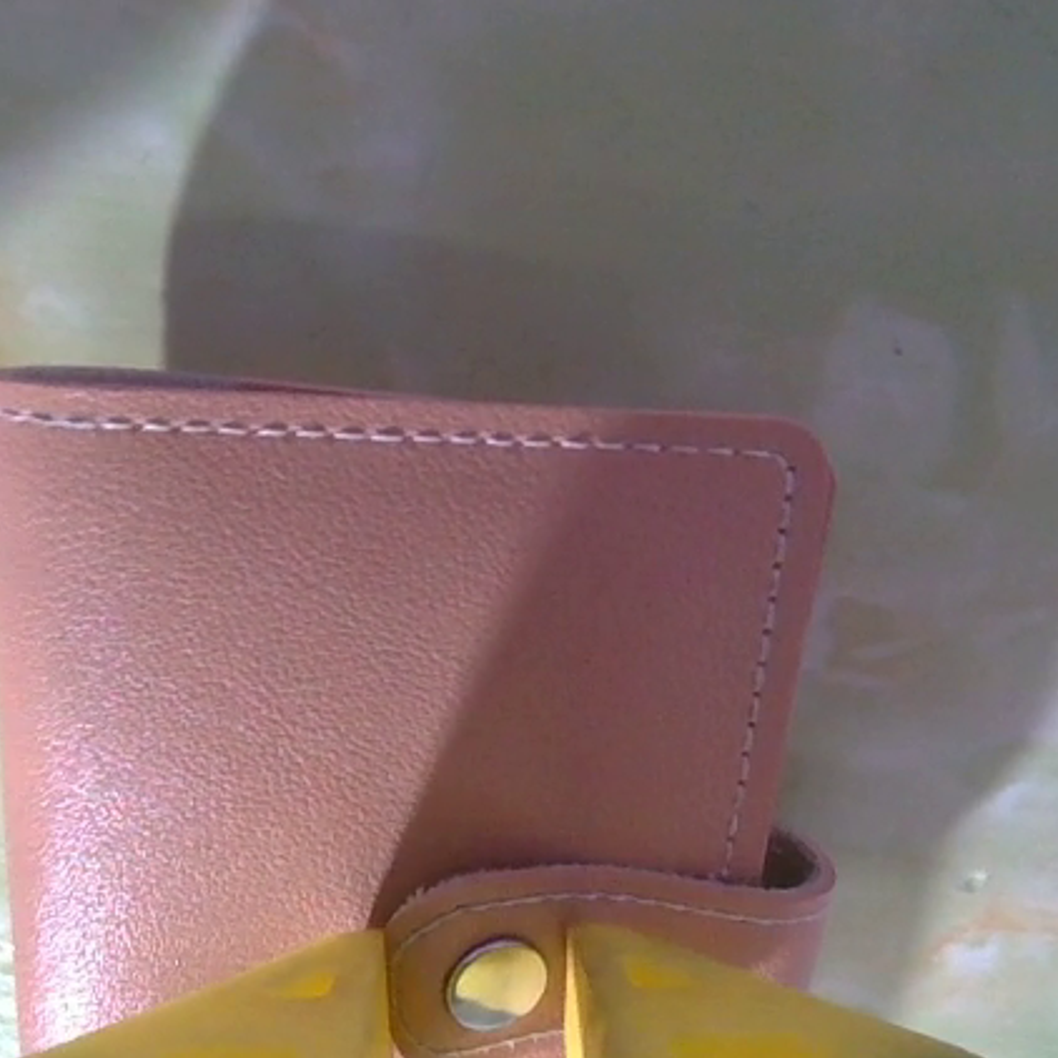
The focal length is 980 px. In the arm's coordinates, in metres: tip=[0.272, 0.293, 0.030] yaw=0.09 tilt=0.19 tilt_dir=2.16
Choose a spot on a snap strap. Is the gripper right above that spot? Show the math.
Snap strap: pixel (500, 986)
Going straight down, the gripper lands at: (481, 975)
Offset right in the image ≈ 0.002 m
Offset up in the image ≈ 0.003 m
Image right, in the arm's axes = (cos(yaw), sin(yaw)) = (cos(0.09), sin(0.09)) = (0.996, 0.090)
Image up, in the arm's axes = (-sin(yaw), cos(yaw)) = (-0.090, 0.996)
Move = offset right × image right + offset up × image up = 0.002 × (0.996, 0.090) + 0.003 × (-0.090, 0.996) = (0.002, 0.003) m
New position = tip + move = (0.272, 0.293) + (0.002, 0.003) = (0.274, 0.296) m
Length of the move = √(0.002² + 0.003²) = 0.004 m
Lined up (within 0.02 m)? 0.004 < 0.02, so yes
